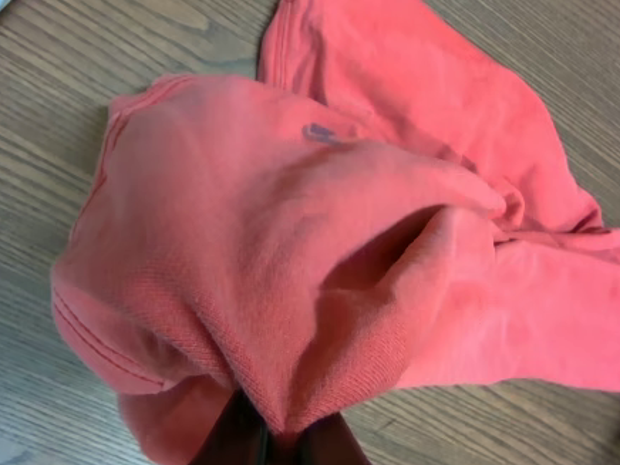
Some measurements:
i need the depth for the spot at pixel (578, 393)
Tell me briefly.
The spot at pixel (578, 393) sits 16.1 inches from the camera.

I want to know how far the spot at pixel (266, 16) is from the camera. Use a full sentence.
The picture puts the spot at pixel (266, 16) at a depth of 11.9 inches.

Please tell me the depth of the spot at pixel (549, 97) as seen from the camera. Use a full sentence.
Seen from the camera, the spot at pixel (549, 97) lies at a depth of 15.2 inches.

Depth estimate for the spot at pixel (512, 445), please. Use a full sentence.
In this image, the depth of the spot at pixel (512, 445) is roughly 15.2 inches.

